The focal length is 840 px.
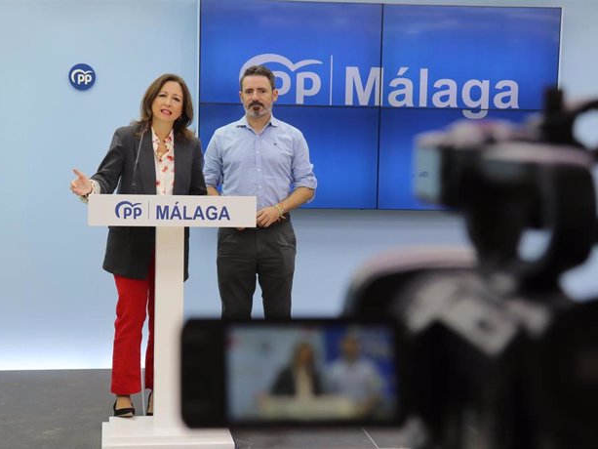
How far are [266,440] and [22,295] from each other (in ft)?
6.20

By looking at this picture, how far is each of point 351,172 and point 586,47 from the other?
61.0 inches

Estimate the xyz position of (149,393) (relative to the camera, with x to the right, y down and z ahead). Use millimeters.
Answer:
(-717, 813, 4020)

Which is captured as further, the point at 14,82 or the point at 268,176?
the point at 14,82

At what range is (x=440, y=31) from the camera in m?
4.59

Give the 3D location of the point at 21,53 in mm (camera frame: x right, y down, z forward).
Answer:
(-1493, -922, 4508)

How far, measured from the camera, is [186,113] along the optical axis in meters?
3.46

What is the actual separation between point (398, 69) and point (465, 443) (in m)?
4.15

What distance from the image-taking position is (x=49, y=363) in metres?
4.71

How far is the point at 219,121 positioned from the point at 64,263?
1.17 metres

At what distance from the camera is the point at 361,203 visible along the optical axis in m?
4.62

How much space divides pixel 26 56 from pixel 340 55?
169cm

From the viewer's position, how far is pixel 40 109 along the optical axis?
4.53 m

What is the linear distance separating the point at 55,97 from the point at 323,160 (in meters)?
1.49

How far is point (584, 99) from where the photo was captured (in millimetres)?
548

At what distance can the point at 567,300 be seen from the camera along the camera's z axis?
1.67 feet

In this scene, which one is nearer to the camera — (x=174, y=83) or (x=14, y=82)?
(x=174, y=83)

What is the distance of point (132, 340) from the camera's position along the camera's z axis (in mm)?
3463

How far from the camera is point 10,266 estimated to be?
4625mm

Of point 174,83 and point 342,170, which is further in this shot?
point 342,170

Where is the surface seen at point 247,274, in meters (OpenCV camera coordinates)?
(-0.23, 0.22, 3.68)
